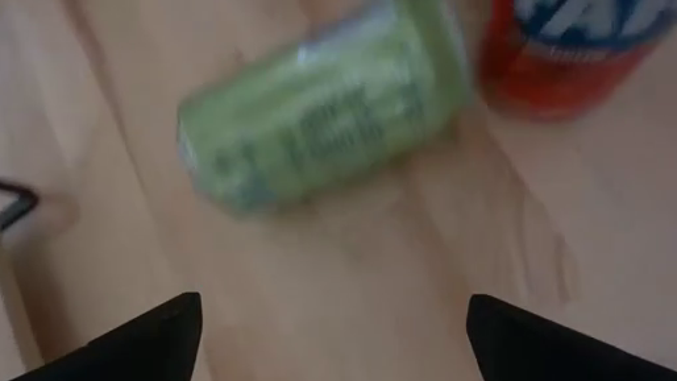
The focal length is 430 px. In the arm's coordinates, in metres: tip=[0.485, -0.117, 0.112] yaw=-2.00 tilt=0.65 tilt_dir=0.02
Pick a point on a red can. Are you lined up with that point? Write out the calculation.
Red can: pixel (565, 45)
Spot straight below the gripper: (390, 327)
Error right in the image: about 0.070 m
Error up in the image: about 0.089 m
Image right, in the arm's axes = (cos(yaw), sin(yaw)) = (cos(-2.00), sin(-2.00)) = (-0.416, -0.909)
Image up, in the arm's axes = (-sin(yaw), cos(yaw)) = (0.909, -0.416)
Move = error right * image right + error up * image up = 0.070 * (-0.416, -0.909) + 0.089 * (0.909, -0.416) = (0.052, -0.101) m
New position = tip + move = (0.485, -0.117) + (0.052, -0.101) = (0.537, -0.218) m
Distance to move = sqrt(0.052^2 + (-0.101)^2) = 0.114 m
Lined up (within 0.02 m)? 0.114 >= 0.02, so no
